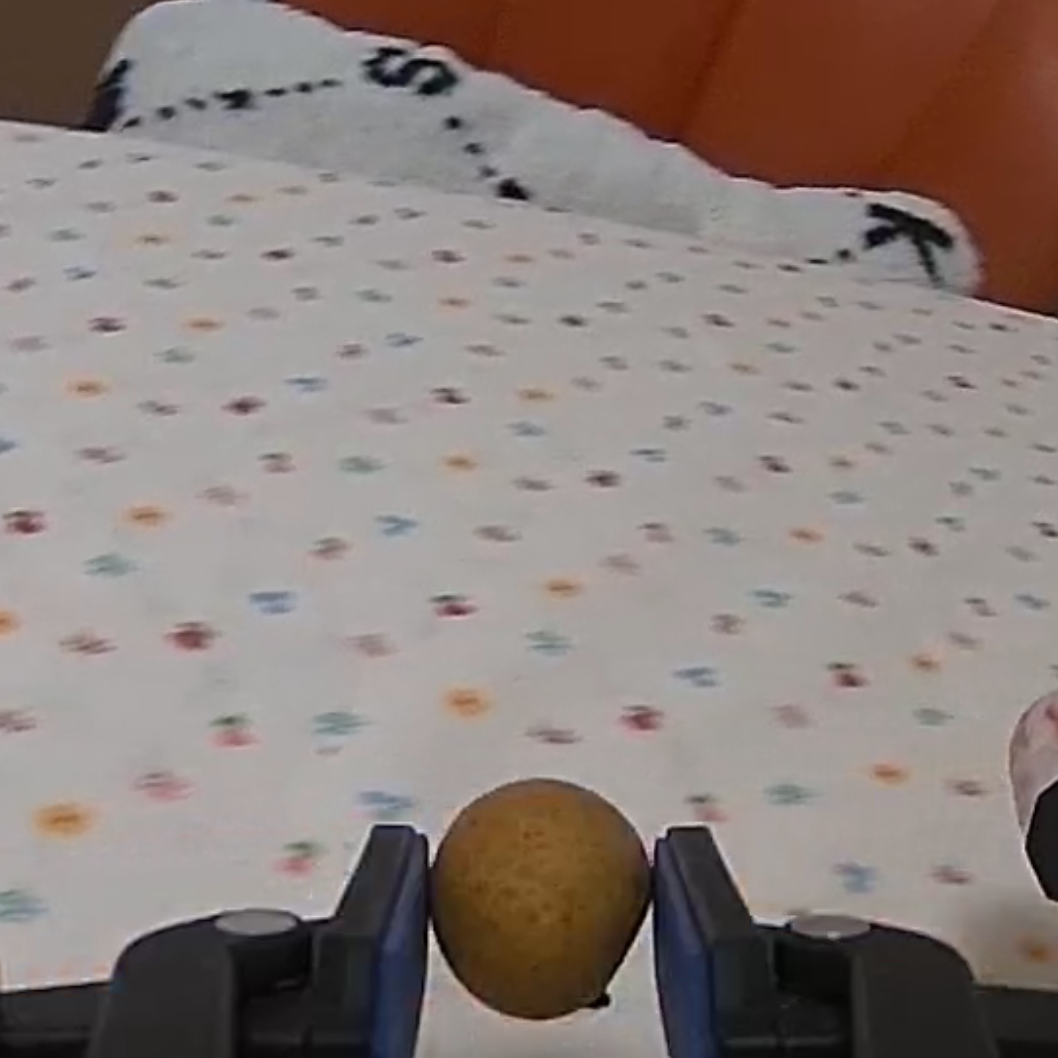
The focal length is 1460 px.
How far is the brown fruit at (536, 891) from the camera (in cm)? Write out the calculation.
Actual size ≈ 2.5 cm
Opposite edges: (492, 1009), (577, 787)
Apparent size = sqrt((577 - 492)^2 + (1009 - 787)^2) = 238 px
Distance from the camera = focal length * actual size / apparent size = 1460 * 2.5 / 238 = 15.3 cm
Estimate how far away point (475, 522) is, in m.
0.330
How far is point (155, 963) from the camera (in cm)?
9.9
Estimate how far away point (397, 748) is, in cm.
26.1
